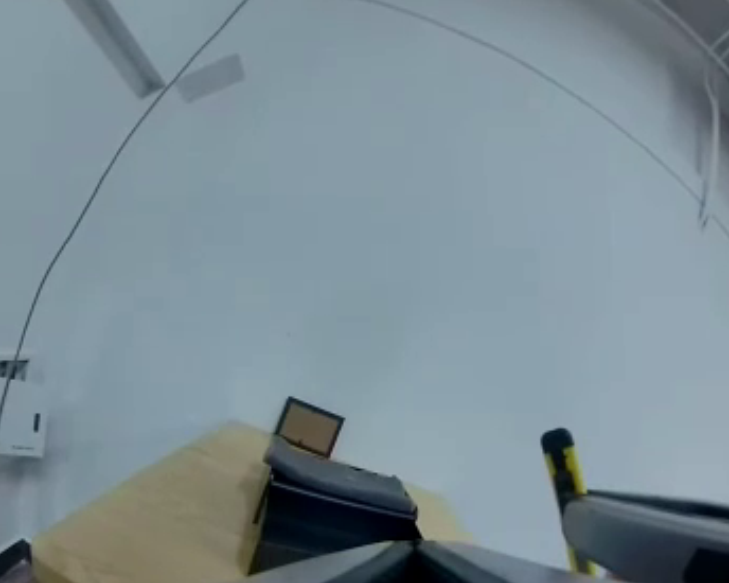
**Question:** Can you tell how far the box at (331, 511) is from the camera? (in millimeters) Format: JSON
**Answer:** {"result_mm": 387}

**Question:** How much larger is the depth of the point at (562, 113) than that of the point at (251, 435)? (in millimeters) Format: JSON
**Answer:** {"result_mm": 273}

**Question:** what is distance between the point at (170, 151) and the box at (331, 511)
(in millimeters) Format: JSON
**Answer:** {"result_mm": 993}

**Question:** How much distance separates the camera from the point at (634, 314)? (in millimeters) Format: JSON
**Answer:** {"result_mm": 829}

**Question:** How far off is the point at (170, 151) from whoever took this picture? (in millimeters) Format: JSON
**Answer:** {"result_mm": 861}

